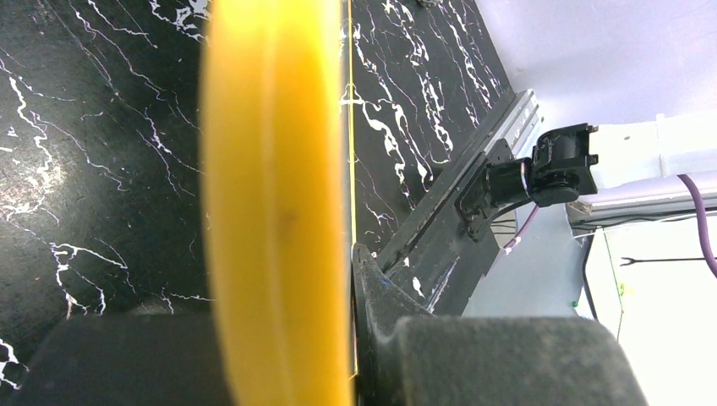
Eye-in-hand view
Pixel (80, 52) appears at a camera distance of 23.1 centimeters.
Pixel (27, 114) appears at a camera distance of 20.9 centimeters.
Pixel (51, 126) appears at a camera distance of 21.6 centimeters.
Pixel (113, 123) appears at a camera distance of 23.8 centimeters.
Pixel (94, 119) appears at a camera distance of 23.1 centimeters.
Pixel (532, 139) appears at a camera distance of 69.8 centimeters.
